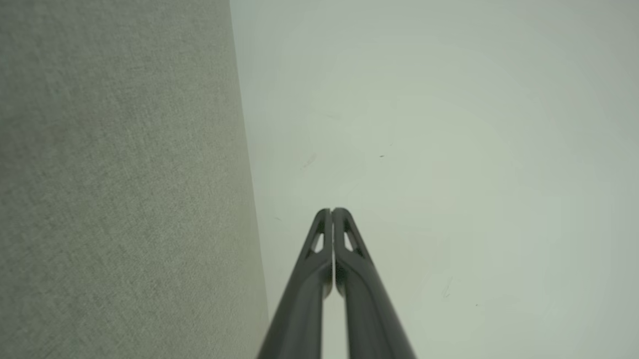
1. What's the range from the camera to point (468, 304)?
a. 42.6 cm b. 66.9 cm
b. 66.9 cm
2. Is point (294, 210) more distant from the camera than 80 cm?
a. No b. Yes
a. No
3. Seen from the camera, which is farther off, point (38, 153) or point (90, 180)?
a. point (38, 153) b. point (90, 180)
b. point (90, 180)
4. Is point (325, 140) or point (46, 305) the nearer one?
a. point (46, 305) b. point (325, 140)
a. point (46, 305)
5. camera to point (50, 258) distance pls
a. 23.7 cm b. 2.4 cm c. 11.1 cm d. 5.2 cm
c. 11.1 cm
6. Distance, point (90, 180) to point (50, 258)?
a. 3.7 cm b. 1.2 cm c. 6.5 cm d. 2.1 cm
a. 3.7 cm
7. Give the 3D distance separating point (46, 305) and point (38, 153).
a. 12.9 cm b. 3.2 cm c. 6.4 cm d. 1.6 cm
c. 6.4 cm
